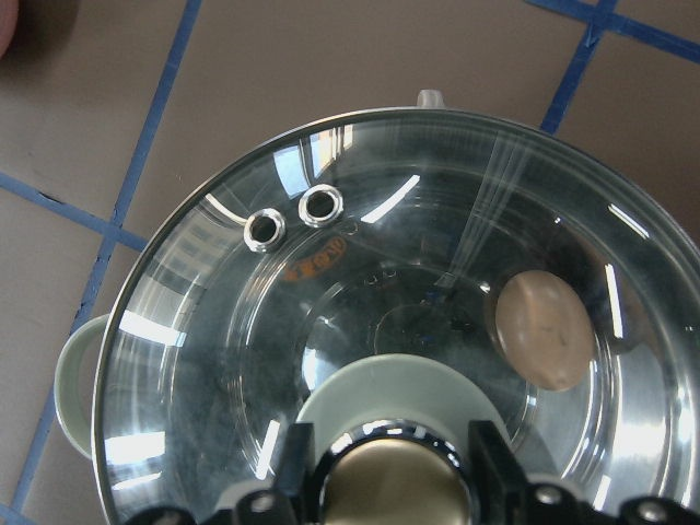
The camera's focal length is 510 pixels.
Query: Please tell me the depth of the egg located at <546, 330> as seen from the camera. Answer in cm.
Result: 23.2cm
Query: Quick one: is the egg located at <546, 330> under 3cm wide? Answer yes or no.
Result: no
